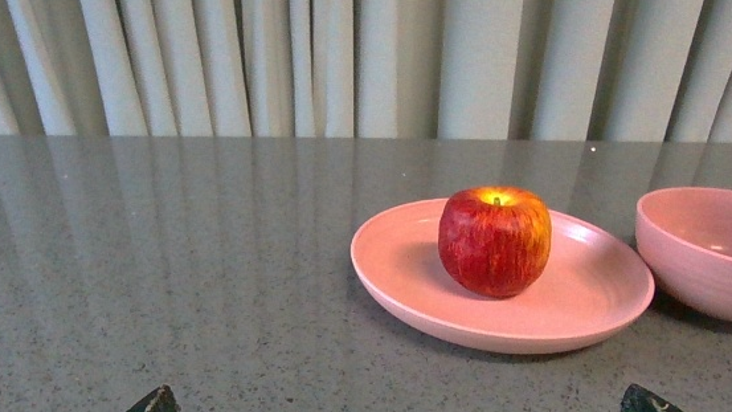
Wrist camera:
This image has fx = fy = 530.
1. how far is the plate at 594,288 in front of gripper along the direction its pointing
Tell me briefly.
Approx. 23.0 centimetres.
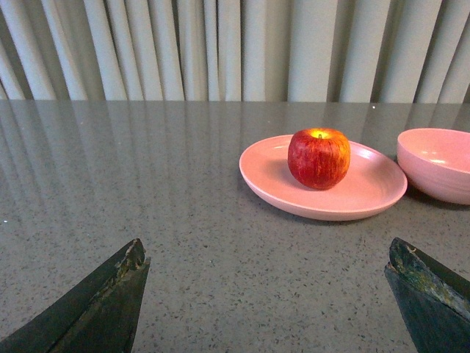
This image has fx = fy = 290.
2. how far is the apple at 319,154 in front of gripper along the direction its pointing
Tell me briefly.
Approx. 20.7 centimetres.
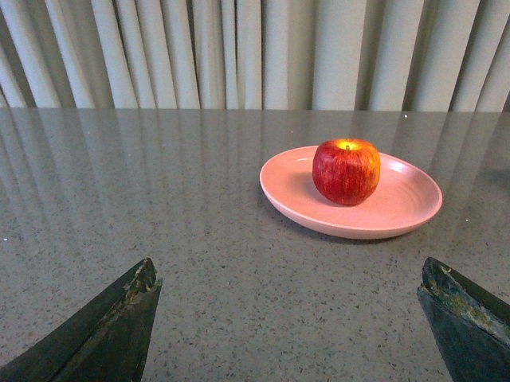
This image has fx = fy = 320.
3. how far is the apple at 346,167 in front of gripper along the direction its pointing
Tell me briefly.
Approx. 20.6 centimetres.
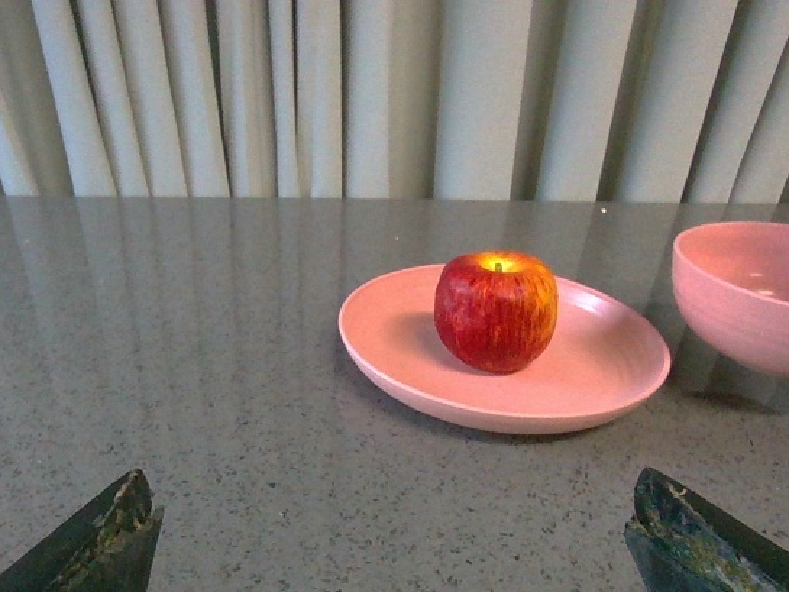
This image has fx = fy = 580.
4. how far is the bowl at 730,267 in front of gripper along the direction its pointing
Tell me briefly.
Approx. 29.2 centimetres.
